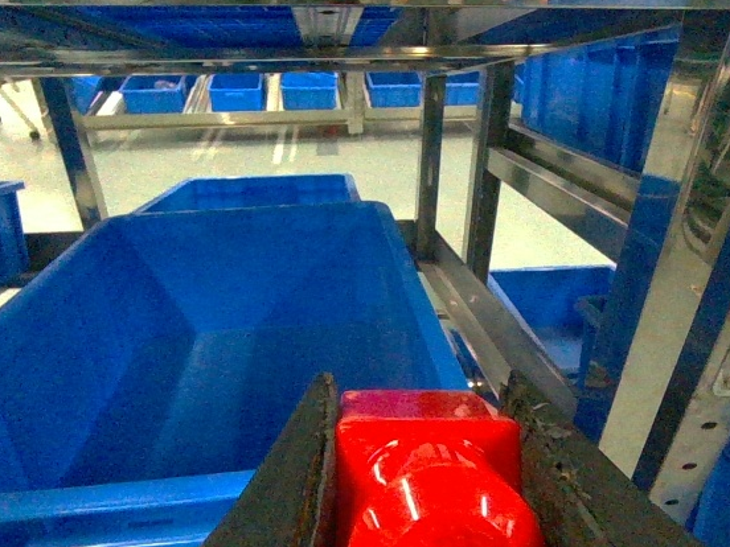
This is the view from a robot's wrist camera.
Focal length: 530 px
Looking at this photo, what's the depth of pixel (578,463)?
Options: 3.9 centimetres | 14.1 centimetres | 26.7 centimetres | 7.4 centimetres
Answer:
7.4 centimetres
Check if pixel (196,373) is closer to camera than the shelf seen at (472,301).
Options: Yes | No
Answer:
Yes
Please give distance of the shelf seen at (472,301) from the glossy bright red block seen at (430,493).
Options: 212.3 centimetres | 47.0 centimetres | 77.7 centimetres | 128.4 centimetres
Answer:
77.7 centimetres
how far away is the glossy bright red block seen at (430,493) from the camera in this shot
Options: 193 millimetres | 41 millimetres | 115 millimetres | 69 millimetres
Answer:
69 millimetres
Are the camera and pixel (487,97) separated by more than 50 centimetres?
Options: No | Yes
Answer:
Yes
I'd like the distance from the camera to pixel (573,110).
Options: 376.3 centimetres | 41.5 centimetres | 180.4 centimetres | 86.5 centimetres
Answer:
86.5 centimetres
